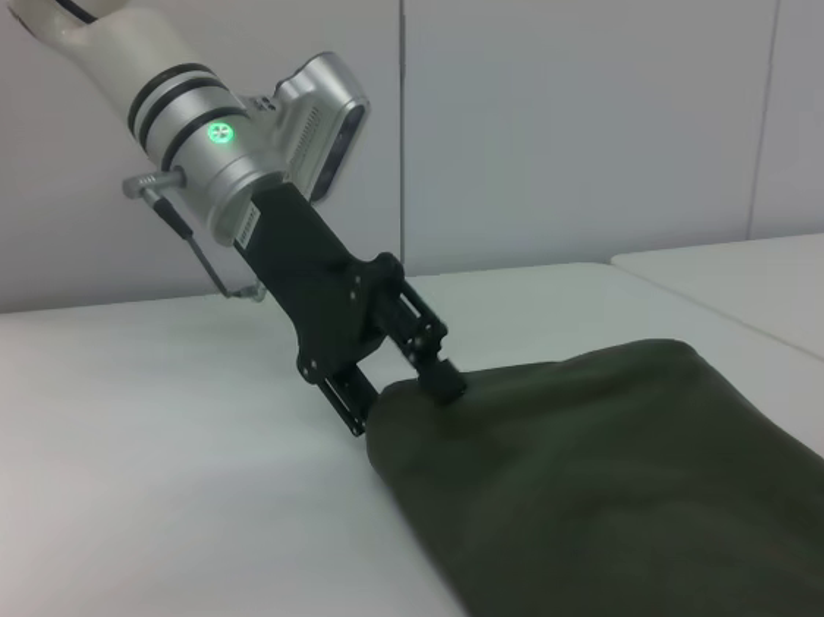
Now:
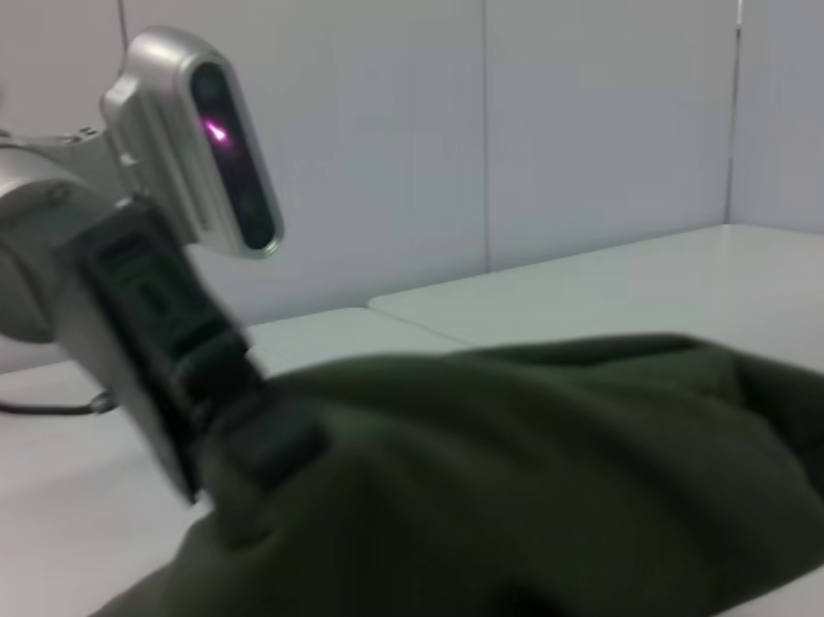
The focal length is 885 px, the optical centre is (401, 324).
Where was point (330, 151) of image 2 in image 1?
[592, 94]
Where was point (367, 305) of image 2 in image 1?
[609, 261]
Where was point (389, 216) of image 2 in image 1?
[646, 168]
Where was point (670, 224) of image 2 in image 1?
out of view
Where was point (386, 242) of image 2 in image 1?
[638, 196]
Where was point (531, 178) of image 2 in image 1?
[813, 138]
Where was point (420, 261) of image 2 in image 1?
[672, 220]
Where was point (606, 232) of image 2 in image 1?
out of view
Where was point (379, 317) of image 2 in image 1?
[623, 276]
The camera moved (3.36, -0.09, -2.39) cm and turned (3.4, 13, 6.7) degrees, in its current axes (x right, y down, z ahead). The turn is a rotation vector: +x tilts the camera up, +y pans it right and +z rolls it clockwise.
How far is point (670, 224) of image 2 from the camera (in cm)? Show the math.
In image 1: out of view, so can't triangulate
Depth ≈ 119.6 cm
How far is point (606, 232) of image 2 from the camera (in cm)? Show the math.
In image 1: out of view, so can't triangulate
Depth ≈ 113.8 cm
